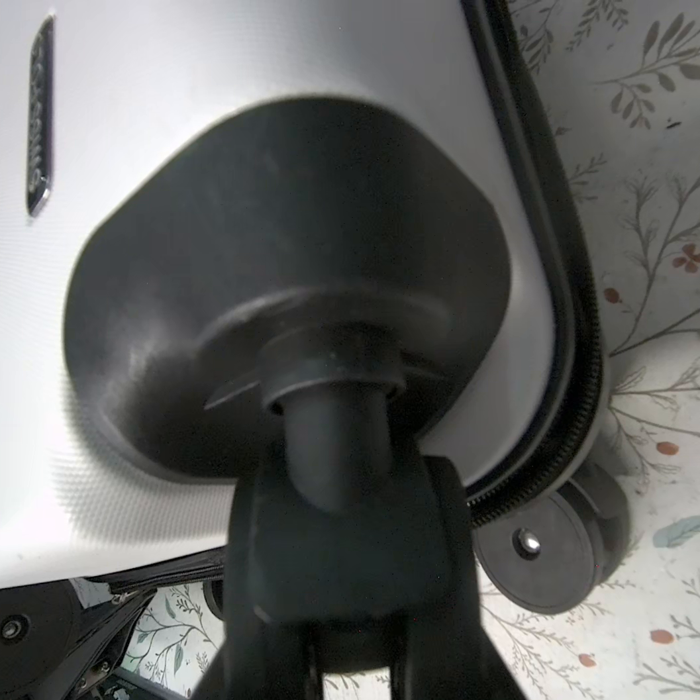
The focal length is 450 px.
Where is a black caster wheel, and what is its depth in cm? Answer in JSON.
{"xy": [551, 550], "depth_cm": 19.0}
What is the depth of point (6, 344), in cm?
10.4
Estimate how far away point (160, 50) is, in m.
0.074
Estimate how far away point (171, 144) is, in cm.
7.0
